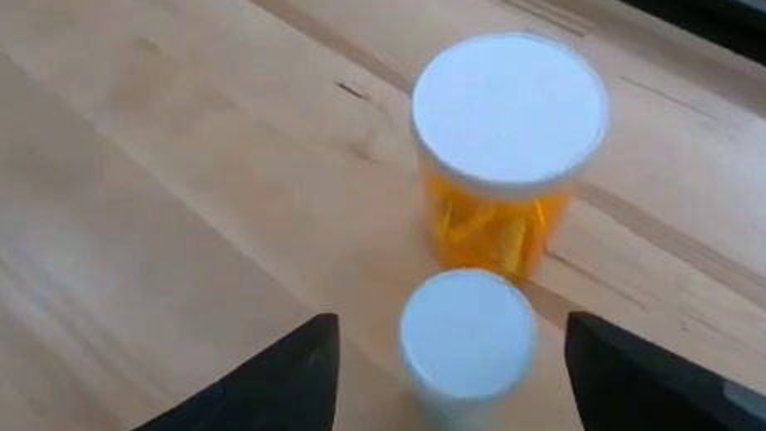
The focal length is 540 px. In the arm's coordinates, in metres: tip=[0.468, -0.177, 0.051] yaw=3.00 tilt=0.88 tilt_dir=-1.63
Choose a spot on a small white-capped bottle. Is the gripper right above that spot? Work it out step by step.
Small white-capped bottle: pixel (467, 350)
Spot straight below the gripper: (463, 342)
Gap right in the image ≈ 0.001 m
Gap up in the image ≈ -0.001 m
Image right, in the arm's axes = (cos(yaw), sin(yaw)) = (cos(3.00), sin(3.00)) = (-0.990, 0.141)
Image up, in the arm's axes = (-sin(yaw), cos(yaw)) = (-0.141, -0.990)
Move = gap right · image right + gap up · image up = 0.001 · (-0.990, 0.141) + (-0.001) · (-0.141, -0.990) = (-0.001, 0.001) m
Goal = tip + move = (0.468, -0.177) + (-0.001, 0.001) = (0.467, -0.176) m
Distance to move = √((-0.001)² + 0.001²) = 0.001 m
Lined up (within 0.02 m)? 0.001 < 0.02, so yes
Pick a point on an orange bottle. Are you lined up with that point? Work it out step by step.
Orange bottle: pixel (507, 152)
Spot straight below the gripper: (463, 342)
Gap right in the image ≈ 0.011 m
Gap up in the image ≈ 0.037 m
Image right, in the arm's axes = (cos(yaw), sin(yaw)) = (cos(3.00), sin(3.00)) = (-0.990, 0.141)
Image up, in the arm's axes = (-sin(yaw), cos(yaw)) = (-0.141, -0.990)
Move = gap right · image right + gap up · image up = 0.011 · (-0.990, 0.141) + 0.037 · (-0.141, -0.990) = (-0.016, -0.035) m
Goal = tip + move = (0.468, -0.177) + (-0.016, -0.035) = (0.452, -0.212) m
Distance to move = √((-0.016)² + (-0.035)²) = 0.038 m
Lined up (within 0.02 m)? 0.038 ≥ 0.02, so no
